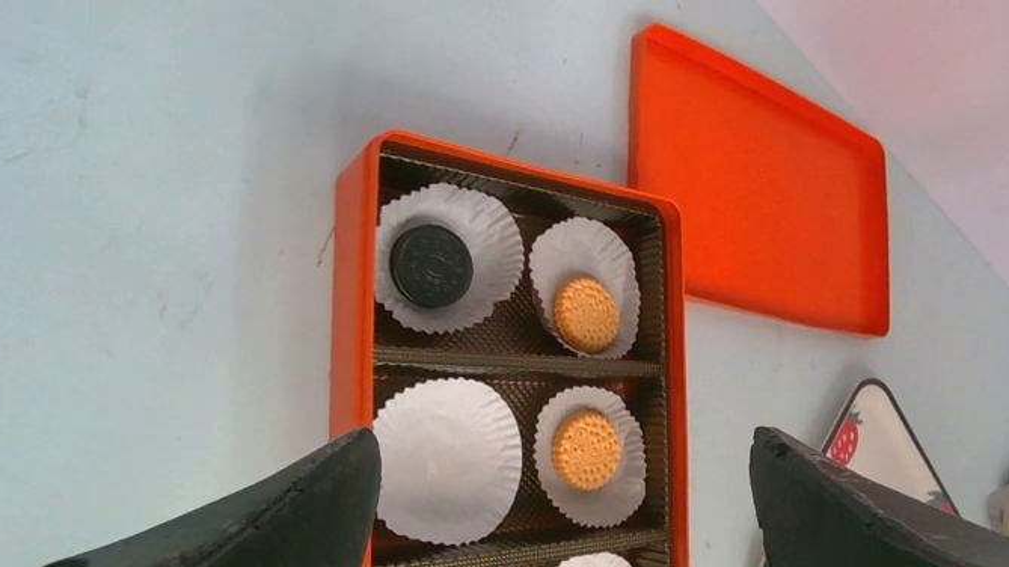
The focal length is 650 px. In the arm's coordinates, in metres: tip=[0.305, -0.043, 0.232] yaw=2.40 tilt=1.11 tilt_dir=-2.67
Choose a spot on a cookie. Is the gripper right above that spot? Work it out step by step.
Cookie: at (587, 438)
Spot straight below the gripper: (318, 443)
Error right in the picture ≈ 0.159 m
Error up in the picture ≈ 0.003 m
Picture right, in the arm's axes = (cos(yaw), sin(yaw)) = (cos(2.40), sin(2.40)) = (-0.737, 0.675)
Picture up, in the arm's axes = (-sin(yaw), cos(yaw)) = (-0.675, -0.737)
Move = error right × picture right + error up × picture up = 0.159 × (-0.737, 0.675) + 0.003 × (-0.675, -0.737) = (-0.119, 0.105) m
Target = tip + move = (0.305, -0.043) + (-0.119, 0.105) = (0.186, 0.062) m
Distance to move = √((-0.119)² + 0.105²) = 0.159 m
Lined up (within 0.02 m)? 0.159 ≥ 0.02, so no
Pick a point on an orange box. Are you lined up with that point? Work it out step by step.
Orange box: at (382, 353)
Spot straight below the gripper: (318, 443)
Error right in the picture ≈ 0.017 m
Error up in the picture ≈ 0.043 m
Picture right, in the arm's axes = (cos(yaw), sin(yaw)) = (cos(2.40), sin(2.40)) = (-0.737, 0.675)
Picture up, in the arm's axes = (-sin(yaw), cos(yaw)) = (-0.675, -0.737)
Move = error right × picture right + error up × picture up = 0.017 × (-0.737, 0.675) + 0.043 × (-0.675, -0.737) = (-0.042, -0.020) m
Target = tip + move = (0.305, -0.043) + (-0.042, -0.020) = (0.263, -0.063) m
Distance to move = √((-0.042)² + (-0.020)²) = 0.047 m
Lined up (within 0.02 m)? 0.047 ≥ 0.02, so no
